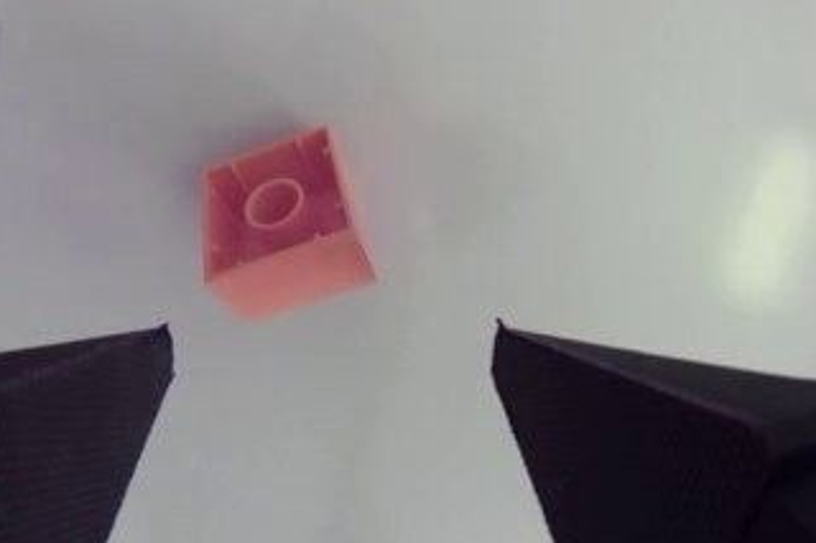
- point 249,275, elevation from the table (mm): 34
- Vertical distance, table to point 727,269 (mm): 0
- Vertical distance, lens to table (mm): 138
